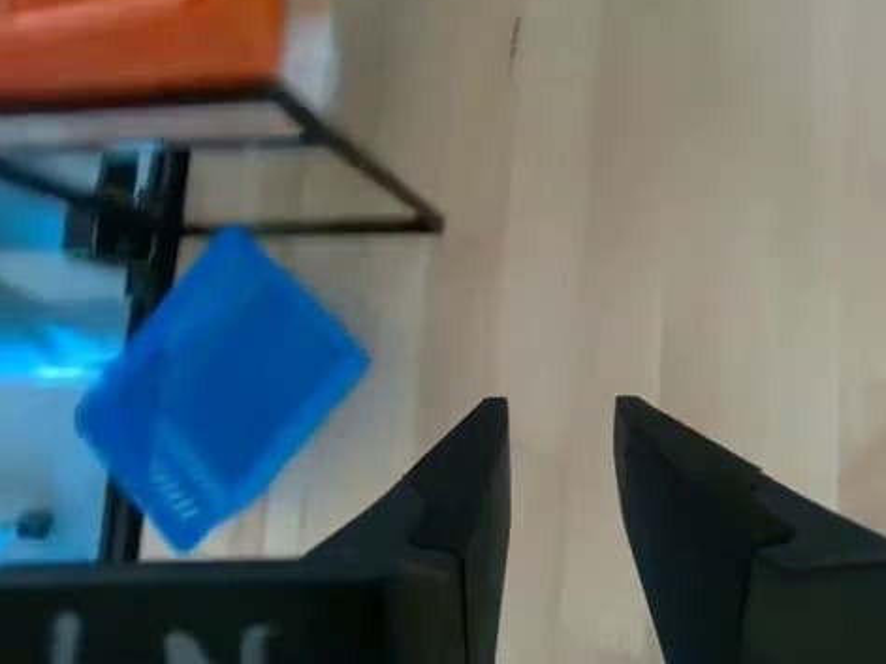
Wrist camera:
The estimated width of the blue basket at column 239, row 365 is 14cm.
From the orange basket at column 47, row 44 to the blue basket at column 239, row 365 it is 19cm.
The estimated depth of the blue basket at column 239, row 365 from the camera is 34cm.
